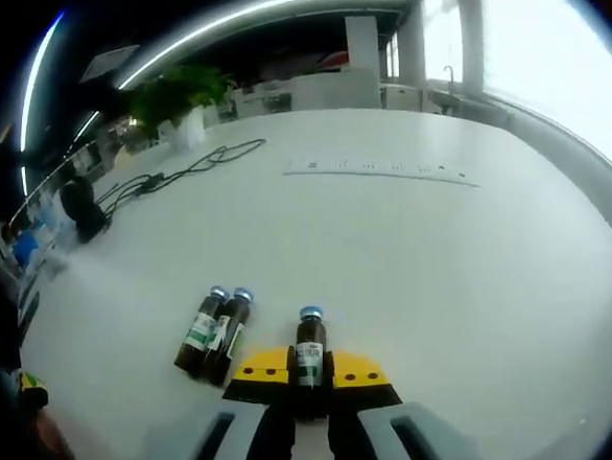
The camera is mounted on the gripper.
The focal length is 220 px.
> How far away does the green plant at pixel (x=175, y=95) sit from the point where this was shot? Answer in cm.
48.0 centimeters
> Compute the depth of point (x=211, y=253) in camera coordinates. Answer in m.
0.208 meters
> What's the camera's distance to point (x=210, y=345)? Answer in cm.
11.4 centimeters
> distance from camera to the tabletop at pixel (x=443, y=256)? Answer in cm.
16.2 centimeters
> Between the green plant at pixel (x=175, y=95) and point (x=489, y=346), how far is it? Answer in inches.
31.4 inches
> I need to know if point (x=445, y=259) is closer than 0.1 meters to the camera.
no
